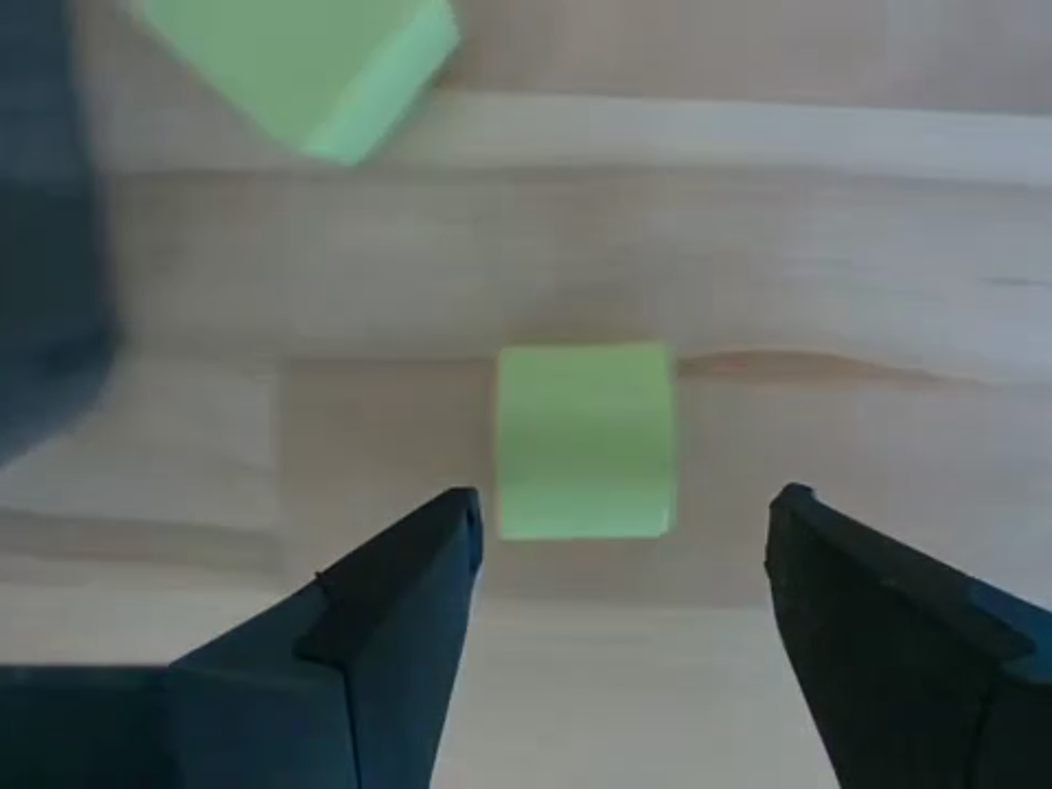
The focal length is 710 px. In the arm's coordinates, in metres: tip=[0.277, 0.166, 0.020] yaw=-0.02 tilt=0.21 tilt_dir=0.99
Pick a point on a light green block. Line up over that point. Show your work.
Light green block: at (584, 439)
Where the gripper would land: (592, 500)
Offset right in the picture ≈ -0.001 m
Offset up in the picture ≈ 0.011 m
Picture right, in the arm's axes = (cos(yaw), sin(yaw)) = (cos(-0.02), sin(-0.02)) = (1.000, -0.020)
Picture up, in the arm's axes = (-sin(yaw), cos(yaw)) = (0.020, 1.000)
Move = offset right · picture right + offset up · picture up = -0.001 · (1.000, -0.020) + 0.011 · (0.020, 1.000) = (-0.001, 0.011) m
Goal = tip + move = (0.277, 0.166) + (-0.001, 0.011) = (0.276, 0.177) m
Distance to move = √((-0.001)² + 0.011²) = 0.011 m
Lined up before the move (within 0.02 m)? 0.011 < 0.02, so yes
